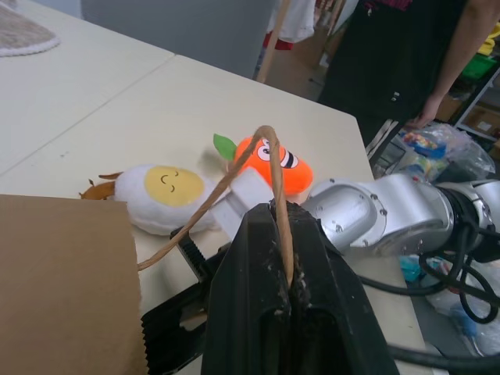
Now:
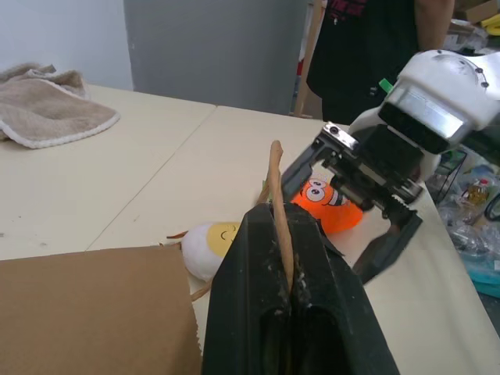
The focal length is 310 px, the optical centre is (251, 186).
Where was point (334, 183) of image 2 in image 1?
moved
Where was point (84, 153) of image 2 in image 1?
[7, 73]
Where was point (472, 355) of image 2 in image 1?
[392, 321]
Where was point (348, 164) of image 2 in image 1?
moved
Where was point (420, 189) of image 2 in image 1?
moved
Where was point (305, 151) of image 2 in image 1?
moved
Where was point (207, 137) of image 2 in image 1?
[160, 82]
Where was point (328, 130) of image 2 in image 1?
moved
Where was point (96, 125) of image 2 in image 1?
[27, 45]
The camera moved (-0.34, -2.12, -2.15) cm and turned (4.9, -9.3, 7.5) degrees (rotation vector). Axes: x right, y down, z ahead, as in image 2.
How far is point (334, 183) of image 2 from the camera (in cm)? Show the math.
In image 1: it moved, so can't triangulate
Estimated depth ~ 21.0 cm
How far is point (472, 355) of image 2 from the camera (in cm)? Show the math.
In image 1: (392, 321)
Lens distortion: small
With the camera's turn undone = (392, 321) rotated by (-4.9, 9.3, -7.5) degrees = (488, 343)
Disparity in x = 488 - 472 = 16 px
Pixels from centre = 488 - 251 = 237 px
Depth = (focal length * move right - pixels from centre * move ahead) / disparity = (310 * (-0.34) - 237 * (-2.15)) / 16 = (-105.4 - (-509.55)) / 16 = 404.15 / 16 = 25.3 cm
